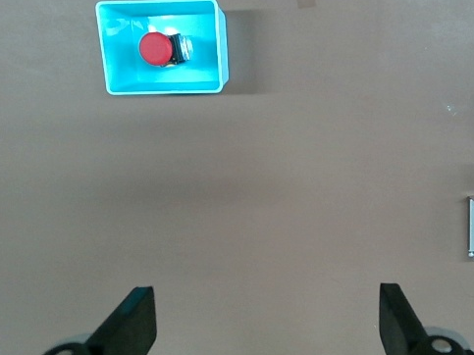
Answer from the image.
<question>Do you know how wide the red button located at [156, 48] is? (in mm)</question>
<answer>37</answer>
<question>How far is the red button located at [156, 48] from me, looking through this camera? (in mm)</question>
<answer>438</answer>
